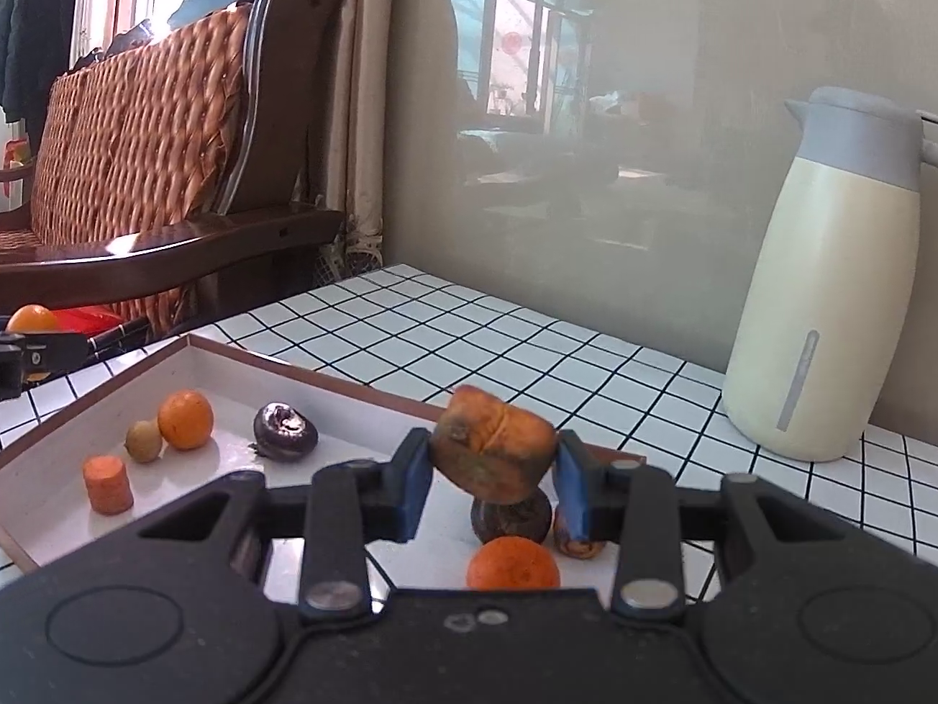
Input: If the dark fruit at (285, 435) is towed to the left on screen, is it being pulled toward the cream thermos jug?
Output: no
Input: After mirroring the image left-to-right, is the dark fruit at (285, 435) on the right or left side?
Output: right
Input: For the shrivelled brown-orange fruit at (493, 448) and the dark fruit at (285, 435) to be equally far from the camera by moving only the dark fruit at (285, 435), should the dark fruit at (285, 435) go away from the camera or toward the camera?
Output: toward the camera
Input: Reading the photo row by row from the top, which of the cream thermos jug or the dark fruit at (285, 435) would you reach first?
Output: the cream thermos jug
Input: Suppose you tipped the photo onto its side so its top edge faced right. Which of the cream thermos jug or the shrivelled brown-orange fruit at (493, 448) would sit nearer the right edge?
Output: the cream thermos jug
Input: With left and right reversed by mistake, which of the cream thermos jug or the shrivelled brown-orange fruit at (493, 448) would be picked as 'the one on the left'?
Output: the cream thermos jug
